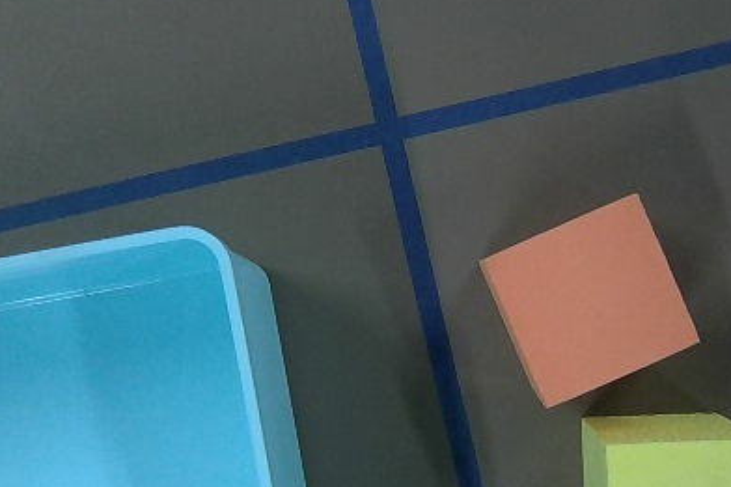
narrower than 4 centimeters, the block at (588, 299)? -> no
